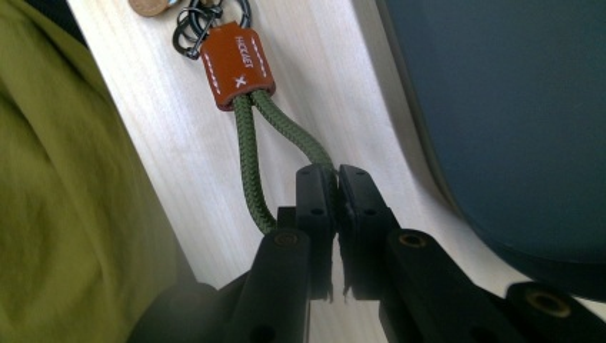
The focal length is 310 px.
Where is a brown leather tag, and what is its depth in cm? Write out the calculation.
Location: (239, 73)
Endpoints: (207, 74), (263, 54)
Size in pixels = √((263 - 207)² + (74 - 54)²) = 59 px
Real size ≈ 2.6 cm
Distance = focal length · real size / size in pixels = 310 · 2.6 / 59 = 13.7 cm
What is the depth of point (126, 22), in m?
0.145
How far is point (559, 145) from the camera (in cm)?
13.3
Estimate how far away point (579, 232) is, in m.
0.140
